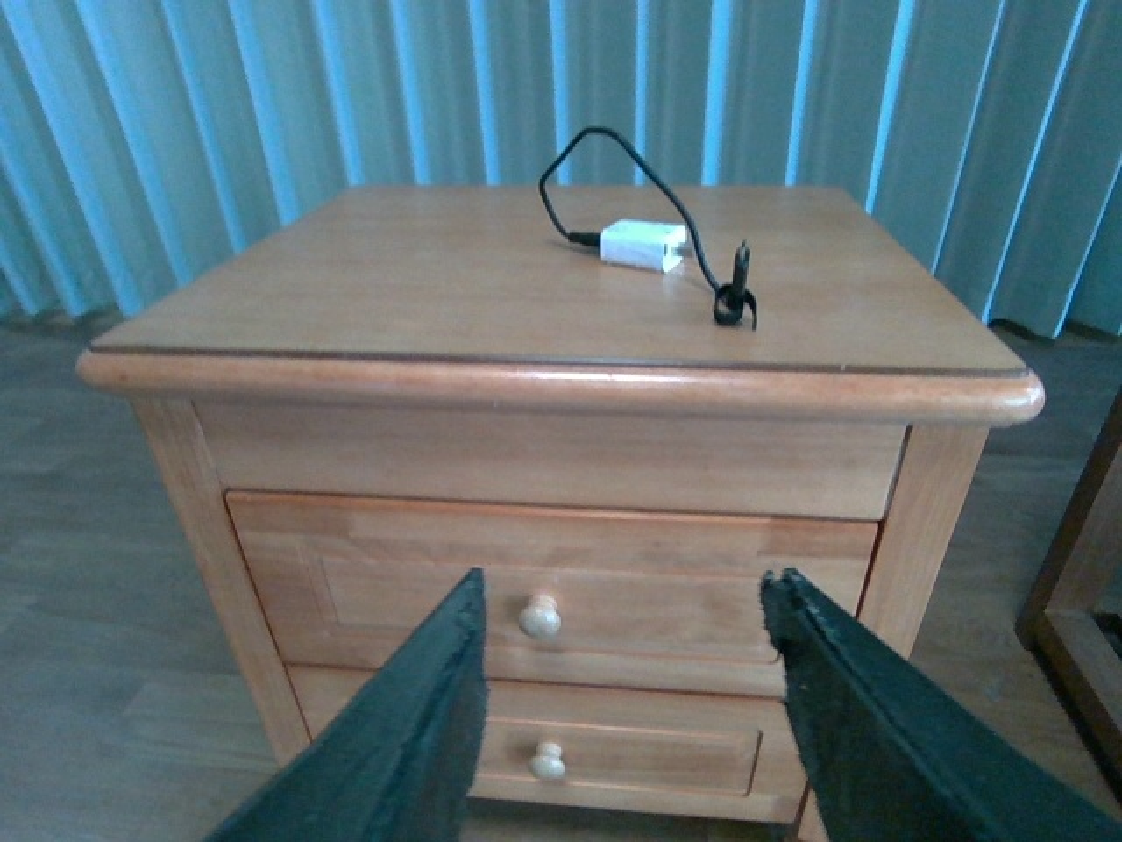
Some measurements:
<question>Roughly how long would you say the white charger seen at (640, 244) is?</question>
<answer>5.5 cm</answer>
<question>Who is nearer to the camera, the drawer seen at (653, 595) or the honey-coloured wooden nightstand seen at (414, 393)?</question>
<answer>The honey-coloured wooden nightstand</answer>
